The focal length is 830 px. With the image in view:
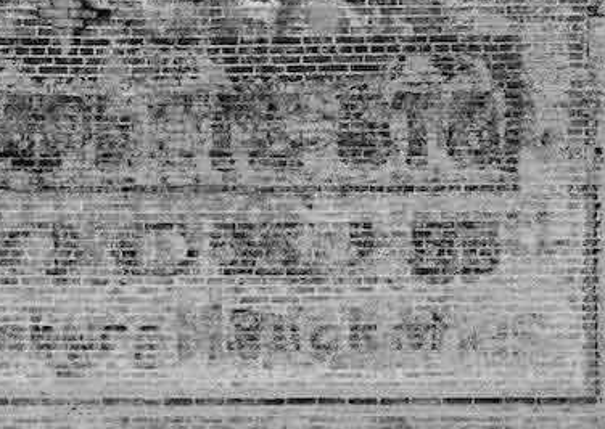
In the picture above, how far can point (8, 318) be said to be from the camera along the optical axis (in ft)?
18.0

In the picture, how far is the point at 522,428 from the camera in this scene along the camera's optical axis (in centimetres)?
609

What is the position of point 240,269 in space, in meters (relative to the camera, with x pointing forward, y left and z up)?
(5.72, 0.43, -0.37)

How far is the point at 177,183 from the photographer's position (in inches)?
220

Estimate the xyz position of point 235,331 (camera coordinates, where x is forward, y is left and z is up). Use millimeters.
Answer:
(5755, 466, -806)

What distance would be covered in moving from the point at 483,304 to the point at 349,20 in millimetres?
2159

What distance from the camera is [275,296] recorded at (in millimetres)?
5779

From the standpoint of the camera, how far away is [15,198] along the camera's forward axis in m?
5.43

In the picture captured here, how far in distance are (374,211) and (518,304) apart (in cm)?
118

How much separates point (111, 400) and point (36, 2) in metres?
2.78

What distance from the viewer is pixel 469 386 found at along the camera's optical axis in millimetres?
6028

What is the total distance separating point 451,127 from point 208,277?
1.94m

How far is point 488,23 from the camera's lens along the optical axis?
5.82 m

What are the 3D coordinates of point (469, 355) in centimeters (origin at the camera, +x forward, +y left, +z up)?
(602, -112, -97)

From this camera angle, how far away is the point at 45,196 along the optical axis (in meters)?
5.47

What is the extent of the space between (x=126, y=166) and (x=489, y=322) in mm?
2719

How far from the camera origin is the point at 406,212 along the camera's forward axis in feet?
19.2

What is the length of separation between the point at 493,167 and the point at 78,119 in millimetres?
2847
